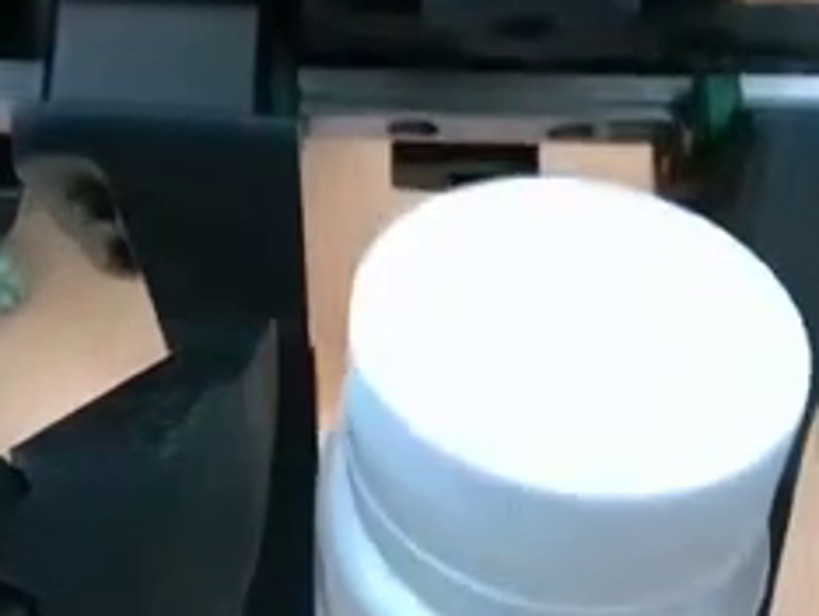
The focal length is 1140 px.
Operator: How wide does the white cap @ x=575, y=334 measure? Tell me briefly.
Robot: I'd put it at 0.034 metres.
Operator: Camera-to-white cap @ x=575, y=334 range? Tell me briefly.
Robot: That's 0.087 metres.
